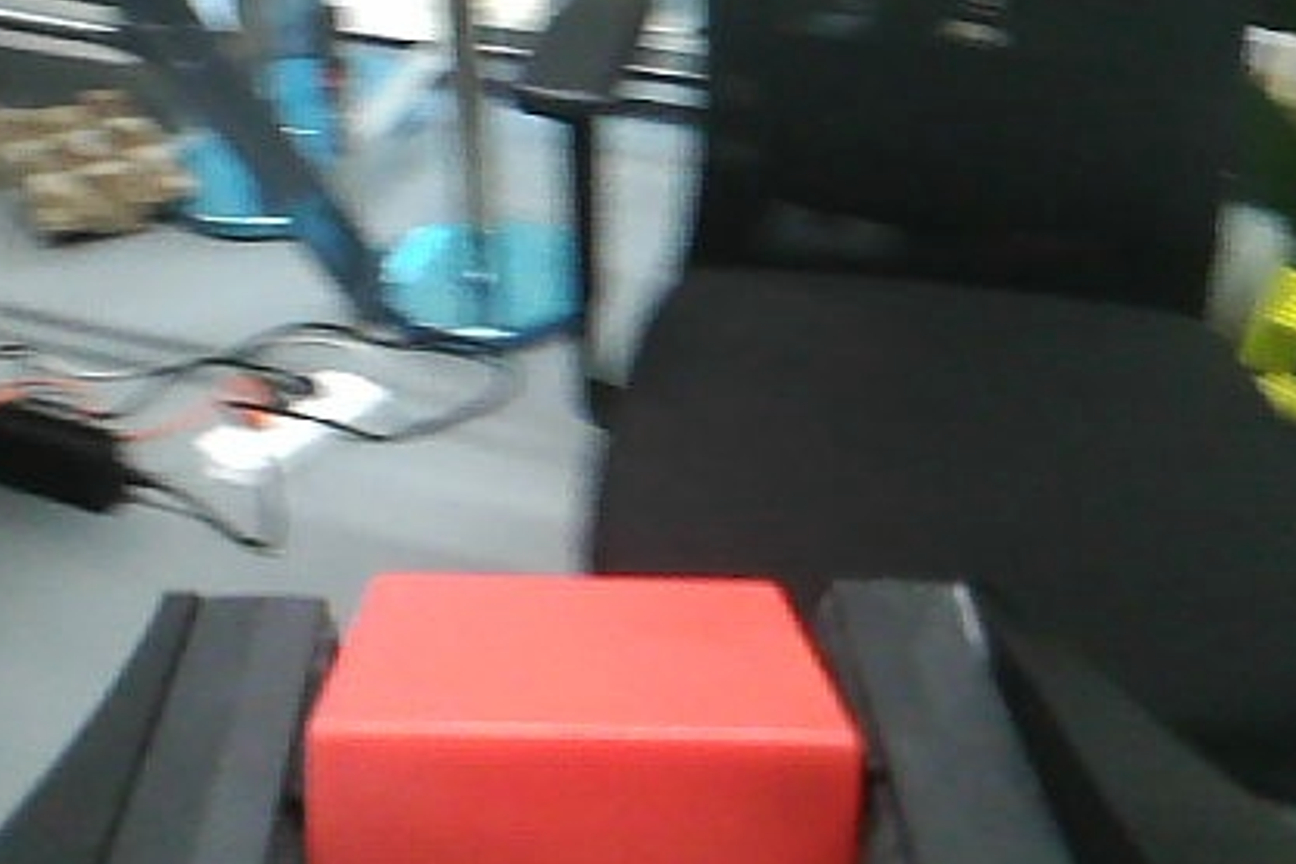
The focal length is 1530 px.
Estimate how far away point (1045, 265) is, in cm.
130.2
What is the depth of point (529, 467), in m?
1.81
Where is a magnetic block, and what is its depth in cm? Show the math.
Position in the image: (582, 797)
Opposite edges: (309, 822), (856, 822)
Apparent size = 856 - 309 = 547 px
Physical size ~ 3.1 cm
Depth = focal length * physical size / apparent size = 1530 * 3.1 / 547 = 8.7 cm
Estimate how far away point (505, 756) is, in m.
0.09
